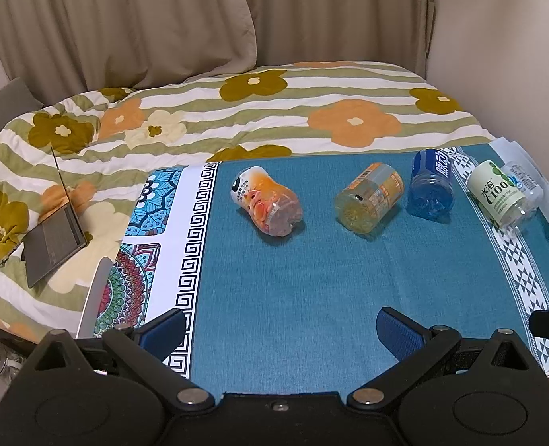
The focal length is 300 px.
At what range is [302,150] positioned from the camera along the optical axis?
0.79m

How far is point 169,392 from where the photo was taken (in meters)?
0.06

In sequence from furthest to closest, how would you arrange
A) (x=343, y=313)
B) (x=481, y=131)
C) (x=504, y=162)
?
(x=481, y=131) > (x=504, y=162) > (x=343, y=313)

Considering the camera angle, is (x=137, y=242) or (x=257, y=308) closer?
(x=257, y=308)

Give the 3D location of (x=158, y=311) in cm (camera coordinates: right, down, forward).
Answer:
(-13.6, 10.1, 31.7)

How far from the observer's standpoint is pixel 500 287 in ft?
0.93

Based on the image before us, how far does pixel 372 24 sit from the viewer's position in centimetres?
118.3

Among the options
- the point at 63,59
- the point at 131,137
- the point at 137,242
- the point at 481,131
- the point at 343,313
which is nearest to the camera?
the point at 343,313

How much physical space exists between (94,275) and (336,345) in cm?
28.9

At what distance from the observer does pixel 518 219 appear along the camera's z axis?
31.2cm

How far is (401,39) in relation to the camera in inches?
48.27

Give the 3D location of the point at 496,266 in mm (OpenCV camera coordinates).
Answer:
(289, 52, 305)

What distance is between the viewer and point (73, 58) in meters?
1.10

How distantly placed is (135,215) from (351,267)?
1.059ft

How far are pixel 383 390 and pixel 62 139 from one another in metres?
1.30

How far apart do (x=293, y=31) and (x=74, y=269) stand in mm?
1339

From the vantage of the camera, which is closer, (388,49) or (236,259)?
(236,259)

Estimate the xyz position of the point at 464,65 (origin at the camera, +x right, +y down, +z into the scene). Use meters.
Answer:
(0.802, -0.695, 0.948)

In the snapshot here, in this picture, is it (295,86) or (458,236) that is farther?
(295,86)

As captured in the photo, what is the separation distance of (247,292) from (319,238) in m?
0.11

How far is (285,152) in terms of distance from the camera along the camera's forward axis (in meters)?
0.80

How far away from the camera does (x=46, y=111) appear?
95.6 centimetres

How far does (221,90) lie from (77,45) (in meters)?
0.87
